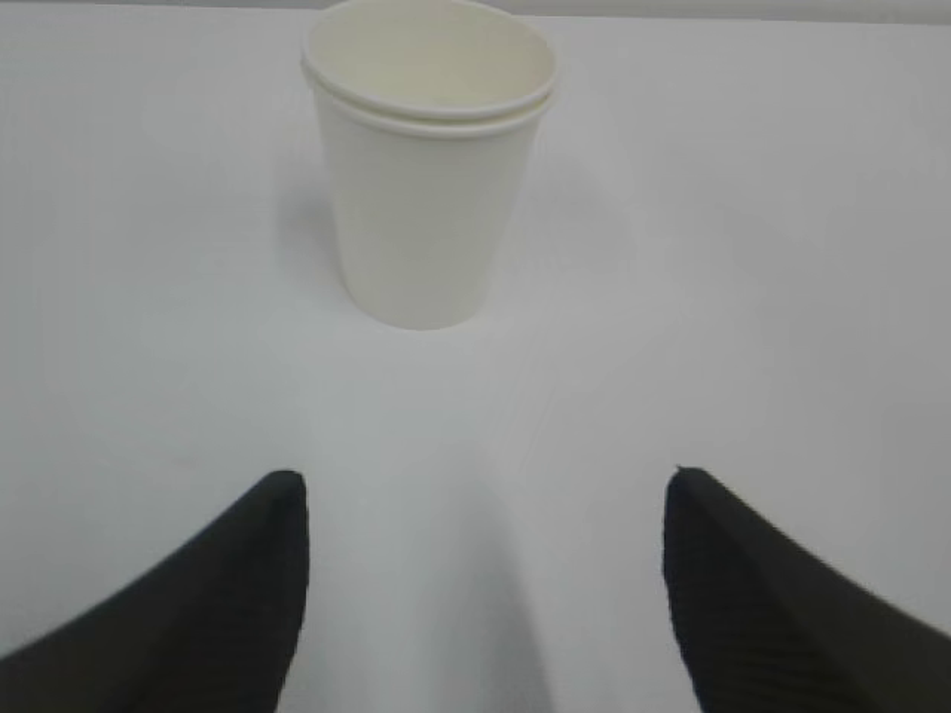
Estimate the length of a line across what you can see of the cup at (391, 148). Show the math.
True size ≈ 6.1 cm
Edges: (319, 124), (517, 192)
Size in pixels = √((517 - 319)² + (192 - 124)²) = 209 px
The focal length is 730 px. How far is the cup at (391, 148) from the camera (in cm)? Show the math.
Distance = focal length × true size / size in pixels = 730 × 6.1 / 209 = 21.3 cm
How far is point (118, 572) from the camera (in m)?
0.178
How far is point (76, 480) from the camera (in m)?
0.194
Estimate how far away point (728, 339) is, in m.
0.261
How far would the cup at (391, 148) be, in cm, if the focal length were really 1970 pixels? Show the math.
Distance = focal length × true size / size in pixels = 1970 × 6.1 / 209 = 57.5 cm
